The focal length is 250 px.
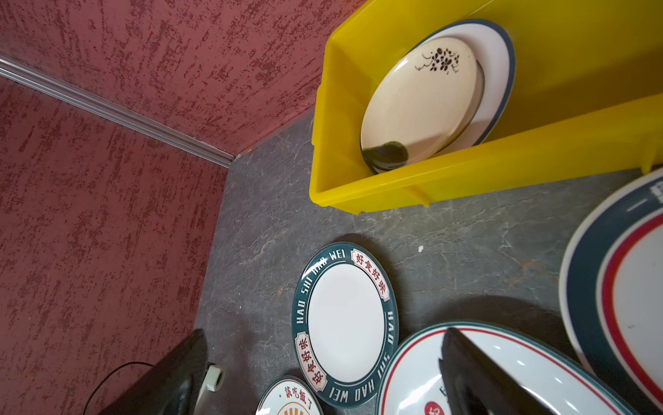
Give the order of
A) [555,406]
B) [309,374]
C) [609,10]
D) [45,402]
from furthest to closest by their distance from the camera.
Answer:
[45,402] → [309,374] → [609,10] → [555,406]

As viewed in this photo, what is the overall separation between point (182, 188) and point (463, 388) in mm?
856

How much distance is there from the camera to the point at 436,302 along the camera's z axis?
26.2 cm

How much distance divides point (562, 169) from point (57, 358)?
0.924 m

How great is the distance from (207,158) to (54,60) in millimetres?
381

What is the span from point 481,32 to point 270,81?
0.386 m

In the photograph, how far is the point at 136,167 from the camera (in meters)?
0.677

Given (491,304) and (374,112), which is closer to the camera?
(491,304)

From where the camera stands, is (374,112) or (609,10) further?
(374,112)

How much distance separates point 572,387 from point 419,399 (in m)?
0.120

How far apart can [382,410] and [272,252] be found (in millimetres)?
322

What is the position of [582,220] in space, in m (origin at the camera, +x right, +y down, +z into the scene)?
(0.197, 0.009, 0.204)

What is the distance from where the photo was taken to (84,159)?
1.965 ft

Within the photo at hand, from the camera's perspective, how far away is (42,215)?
53.6 centimetres

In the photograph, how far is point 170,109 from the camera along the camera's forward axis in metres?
0.633

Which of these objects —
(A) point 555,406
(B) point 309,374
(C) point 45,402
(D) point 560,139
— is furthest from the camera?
(C) point 45,402

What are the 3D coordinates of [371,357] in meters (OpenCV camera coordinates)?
(0.045, 0.160, 0.288)

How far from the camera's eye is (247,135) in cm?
72.5

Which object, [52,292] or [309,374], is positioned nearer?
[309,374]

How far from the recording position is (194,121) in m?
0.679

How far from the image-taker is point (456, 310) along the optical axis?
24.8 centimetres

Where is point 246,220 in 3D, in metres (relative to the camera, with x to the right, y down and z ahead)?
(-0.220, 0.031, 0.624)

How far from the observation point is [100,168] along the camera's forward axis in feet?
2.032
